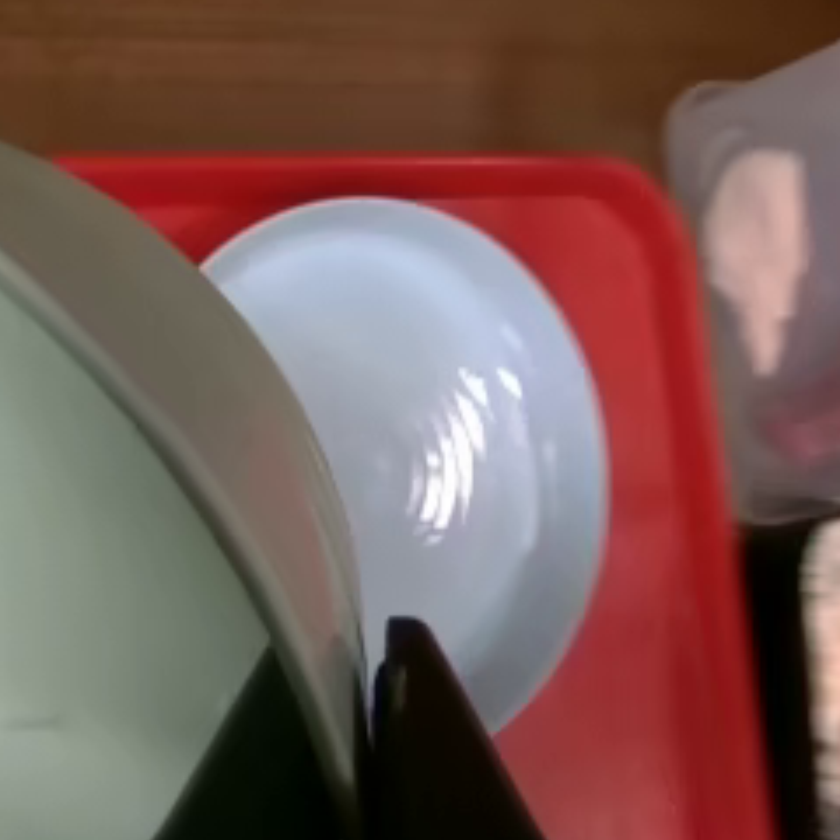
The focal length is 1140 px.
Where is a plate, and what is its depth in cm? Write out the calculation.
Location: (411, 327)
Edge pixels: (347, 201), (545, 676)
Size in the image = √((545 - 347)² + (676 - 201)²) = 515 px
Physical size ≈ 17.5 cm
Depth = focal length · physical size / size in the image = 1140 · 17.5 / 515 = 38.7 cm
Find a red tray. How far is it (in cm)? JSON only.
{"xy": [628, 747], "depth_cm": 42.4}
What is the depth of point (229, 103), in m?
0.38
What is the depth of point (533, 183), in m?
0.43
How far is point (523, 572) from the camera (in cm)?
40.1
